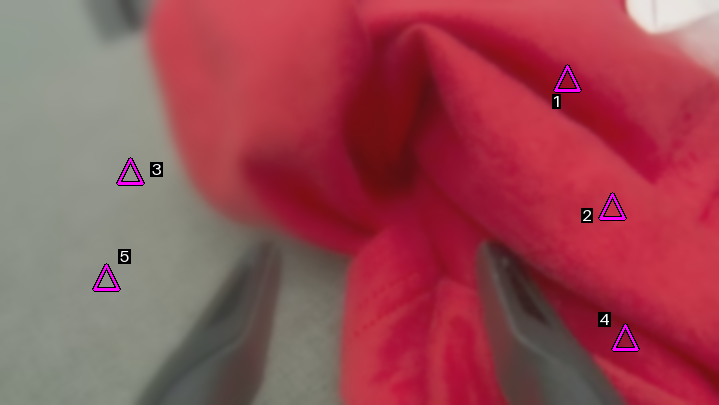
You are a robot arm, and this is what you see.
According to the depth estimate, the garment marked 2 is 8.9cm from the camera.
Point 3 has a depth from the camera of 18.4cm.
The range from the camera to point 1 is 9.8cm.
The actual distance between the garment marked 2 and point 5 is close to 13.4cm.
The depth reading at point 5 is 14.9cm.
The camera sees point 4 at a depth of 9.0cm.
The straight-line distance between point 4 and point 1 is 5.1cm.
